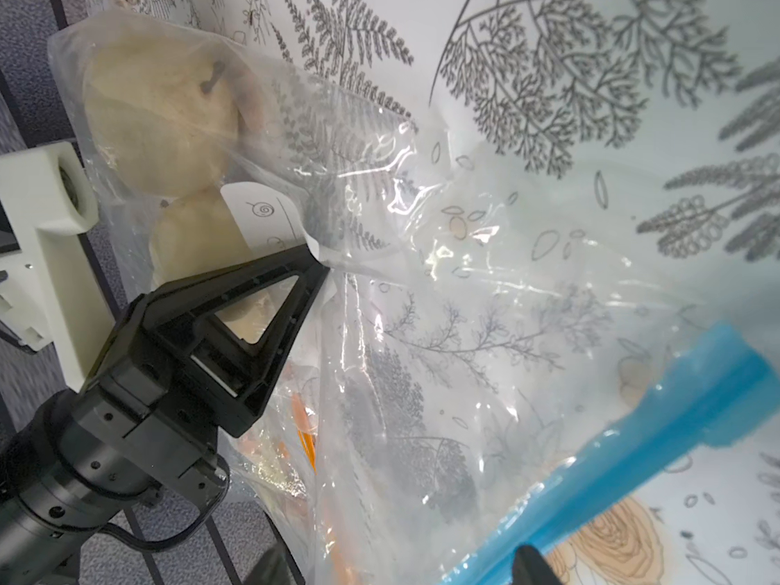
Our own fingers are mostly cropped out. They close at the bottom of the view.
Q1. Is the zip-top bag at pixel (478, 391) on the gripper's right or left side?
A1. right

